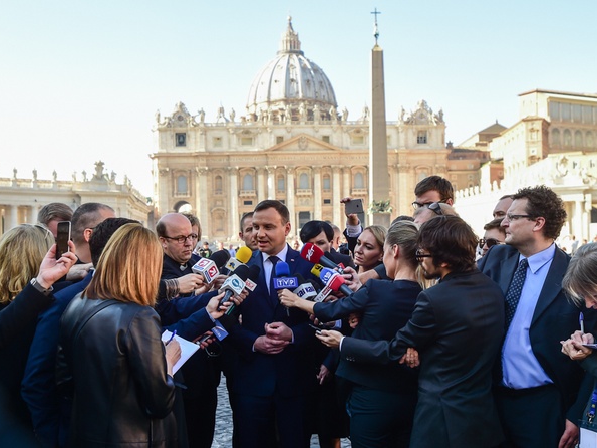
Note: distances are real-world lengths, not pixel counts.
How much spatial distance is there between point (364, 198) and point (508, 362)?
7240 centimetres

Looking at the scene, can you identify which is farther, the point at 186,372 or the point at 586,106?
the point at 586,106

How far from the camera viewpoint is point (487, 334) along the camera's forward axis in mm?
3440

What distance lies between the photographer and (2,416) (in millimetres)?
3578

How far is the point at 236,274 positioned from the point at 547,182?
41869 millimetres

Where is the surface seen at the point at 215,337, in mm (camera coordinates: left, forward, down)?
(568, 4521, 770)

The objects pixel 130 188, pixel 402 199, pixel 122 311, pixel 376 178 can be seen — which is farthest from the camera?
pixel 402 199

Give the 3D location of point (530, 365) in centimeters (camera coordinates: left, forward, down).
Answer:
(-127, 360, 77)

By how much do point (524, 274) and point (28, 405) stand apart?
2861 mm

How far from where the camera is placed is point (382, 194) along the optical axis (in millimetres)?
17885

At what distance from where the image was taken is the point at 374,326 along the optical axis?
3752 mm

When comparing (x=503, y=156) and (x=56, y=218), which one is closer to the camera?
(x=56, y=218)

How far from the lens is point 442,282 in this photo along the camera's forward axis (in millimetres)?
3459

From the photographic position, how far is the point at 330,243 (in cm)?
773

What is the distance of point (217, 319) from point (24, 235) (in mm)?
1249

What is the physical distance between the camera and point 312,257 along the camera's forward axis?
15.0ft

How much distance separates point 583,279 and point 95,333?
7.80 ft

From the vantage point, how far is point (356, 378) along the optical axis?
3794mm

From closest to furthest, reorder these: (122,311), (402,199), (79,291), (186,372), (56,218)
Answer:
(122,311) → (79,291) → (186,372) → (56,218) → (402,199)

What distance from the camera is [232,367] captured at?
4.72 m

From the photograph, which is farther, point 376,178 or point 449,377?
point 376,178

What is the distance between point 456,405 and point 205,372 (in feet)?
7.15

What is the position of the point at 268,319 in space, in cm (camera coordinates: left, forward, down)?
(20, 449, 65)
